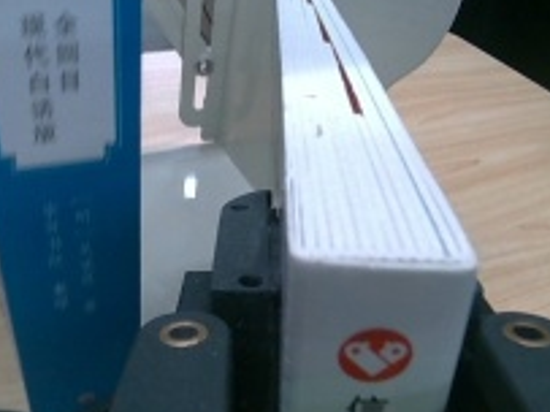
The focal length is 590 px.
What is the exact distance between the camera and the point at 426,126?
1.277ft

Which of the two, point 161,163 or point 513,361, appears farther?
point 161,163

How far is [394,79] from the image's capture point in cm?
20.0

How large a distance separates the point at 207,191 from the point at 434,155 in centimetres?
14.8

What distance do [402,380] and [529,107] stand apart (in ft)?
1.36

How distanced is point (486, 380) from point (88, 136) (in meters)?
0.07

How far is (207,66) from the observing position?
0.30 meters

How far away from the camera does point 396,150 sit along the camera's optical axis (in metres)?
0.08

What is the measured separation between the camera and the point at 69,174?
104 mm

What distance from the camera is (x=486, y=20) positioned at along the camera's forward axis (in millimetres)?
1465

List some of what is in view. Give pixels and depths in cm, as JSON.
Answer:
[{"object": "white book", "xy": [369, 220], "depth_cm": 6.8}, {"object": "upright blue book", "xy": [50, 88], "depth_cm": 9.3}]

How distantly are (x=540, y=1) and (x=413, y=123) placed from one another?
1.11 meters

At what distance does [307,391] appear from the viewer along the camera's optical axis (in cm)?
7.0

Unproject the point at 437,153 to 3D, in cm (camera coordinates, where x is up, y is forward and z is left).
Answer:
(3.2, 36.4, -10.0)

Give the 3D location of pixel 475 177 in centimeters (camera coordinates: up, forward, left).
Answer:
(1.7, 34.9, -11.8)

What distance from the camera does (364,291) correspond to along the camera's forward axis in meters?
0.06

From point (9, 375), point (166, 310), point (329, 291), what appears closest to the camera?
point (329, 291)

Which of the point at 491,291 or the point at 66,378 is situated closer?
the point at 66,378
